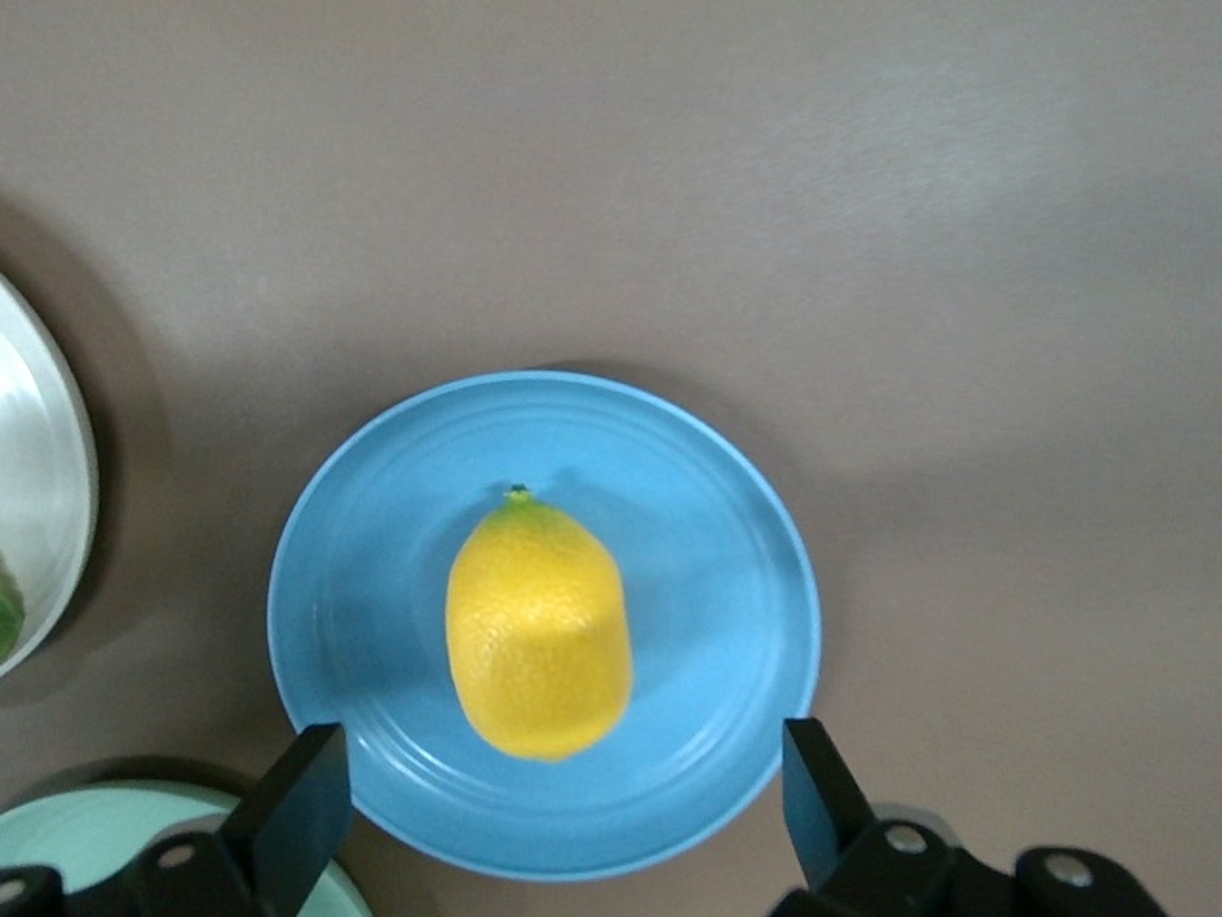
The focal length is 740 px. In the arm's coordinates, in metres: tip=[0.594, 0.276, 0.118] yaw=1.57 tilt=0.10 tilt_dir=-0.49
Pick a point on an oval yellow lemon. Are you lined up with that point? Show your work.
Oval yellow lemon: at (539, 629)
Going straight down, the gripper lands at: (588, 613)
Offset right in the image ≈ -0.014 m
Offset up in the image ≈ -0.003 m
Image right, in the arm's axes = (cos(yaw), sin(yaw)) = (cos(1.57), sin(1.57)) = (0.001, 1.000)
Image up, in the arm's axes = (-sin(yaw), cos(yaw)) = (-1.000, 0.001)
Move = offset right * image right + offset up * image up = -0.014 * (0.001, 1.000) + (-0.003) * (-1.000, 0.001) = (0.003, -0.014) m
Target = tip + move = (0.594, 0.276) + (0.003, -0.014) = (0.597, 0.262) m
Length of the move = sqrt(0.003^2 + (-0.014)^2) = 0.014 m
Lined up (within 0.02 m)? 0.014 < 0.02, so yes
